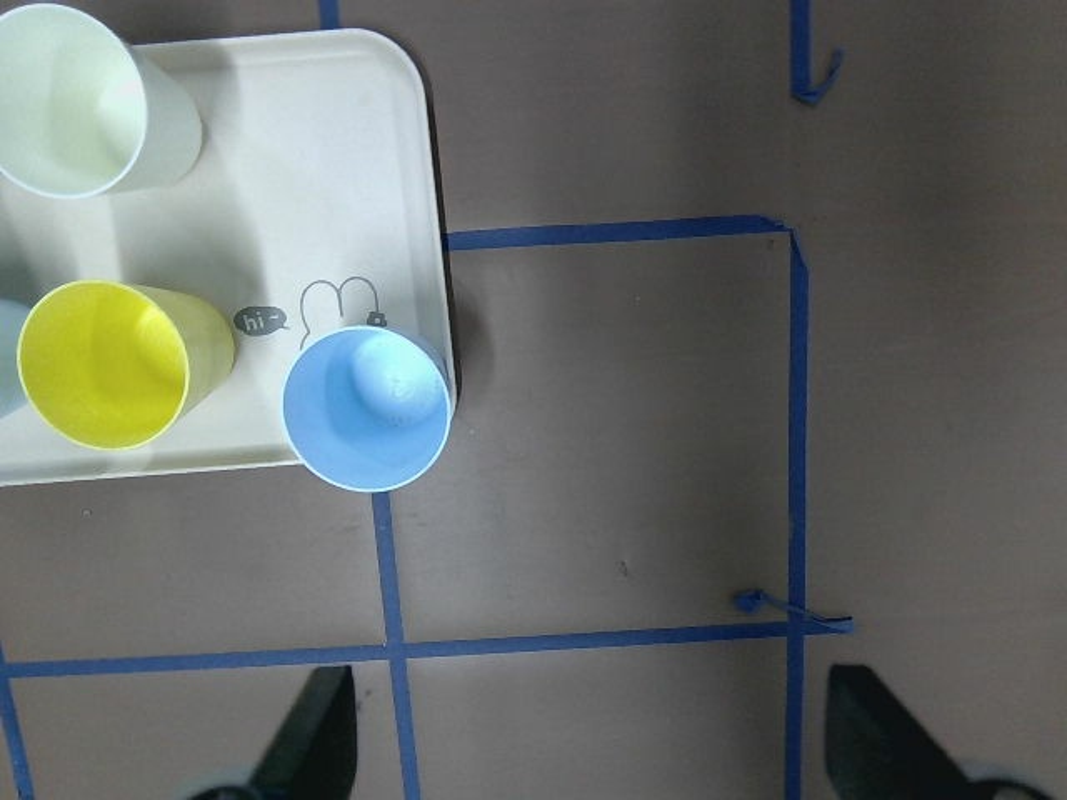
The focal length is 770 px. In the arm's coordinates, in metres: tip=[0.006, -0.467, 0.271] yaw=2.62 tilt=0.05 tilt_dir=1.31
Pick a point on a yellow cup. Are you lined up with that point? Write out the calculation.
Yellow cup: at (117, 357)
Where the gripper would land: (556, 426)
Offset right in the image ≈ -0.227 m
Offset up in the image ≈ 0.048 m
Image right, in the arm's axes = (cos(yaw), sin(yaw)) = (cos(2.62), sin(2.62)) = (-0.867, 0.498)
Image up, in the arm's axes = (-sin(yaw), cos(yaw)) = (-0.498, -0.867)
Move = offset right × image right + offset up × image up = -0.227 × (-0.867, 0.498) + 0.048 × (-0.498, -0.867) = (0.173, -0.155) m
Target = tip + move = (0.006, -0.467) + (0.173, -0.155) = (0.179, -0.622) m
Length of the move = √(0.173² + (-0.155)²) = 0.232 m
Lined up (within 0.02 m)? 0.232 ≥ 0.02, so no
